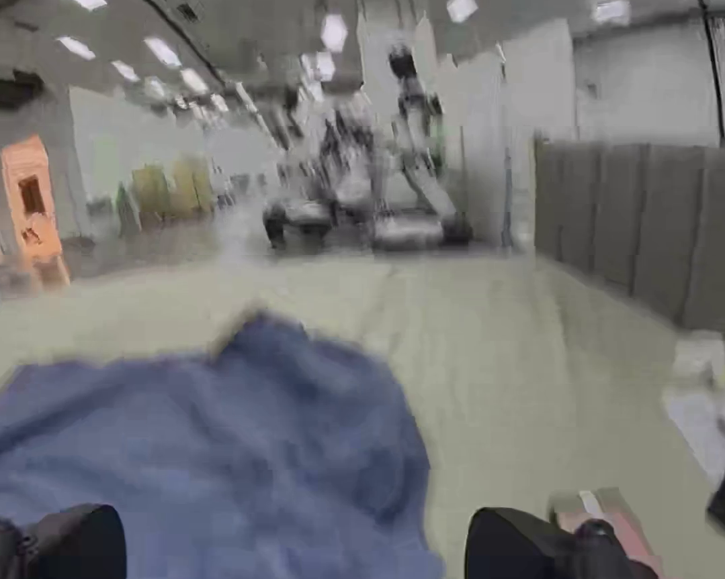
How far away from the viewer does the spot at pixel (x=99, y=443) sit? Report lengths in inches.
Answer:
12.8 in
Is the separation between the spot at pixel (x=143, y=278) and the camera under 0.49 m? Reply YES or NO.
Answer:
NO
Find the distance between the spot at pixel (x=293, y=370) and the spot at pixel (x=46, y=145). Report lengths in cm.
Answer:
786.7 cm
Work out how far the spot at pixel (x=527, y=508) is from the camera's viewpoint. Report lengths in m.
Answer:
0.281 m
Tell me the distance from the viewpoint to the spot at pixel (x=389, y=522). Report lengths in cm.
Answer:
27.2 cm
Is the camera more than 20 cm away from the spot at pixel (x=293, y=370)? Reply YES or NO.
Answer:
YES
